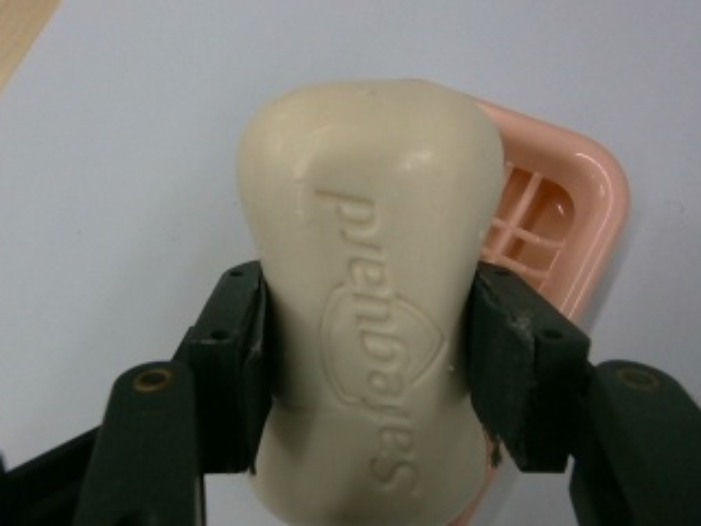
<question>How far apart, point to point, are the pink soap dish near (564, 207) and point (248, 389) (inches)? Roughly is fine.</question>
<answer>4</answer>
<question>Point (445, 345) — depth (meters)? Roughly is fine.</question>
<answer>0.08</answer>
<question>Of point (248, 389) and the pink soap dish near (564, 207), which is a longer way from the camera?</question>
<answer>pink soap dish near (564, 207)</answer>
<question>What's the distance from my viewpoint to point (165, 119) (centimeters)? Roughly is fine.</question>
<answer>21</answer>
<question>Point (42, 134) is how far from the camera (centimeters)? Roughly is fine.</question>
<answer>22</answer>
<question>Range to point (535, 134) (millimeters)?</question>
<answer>137</answer>
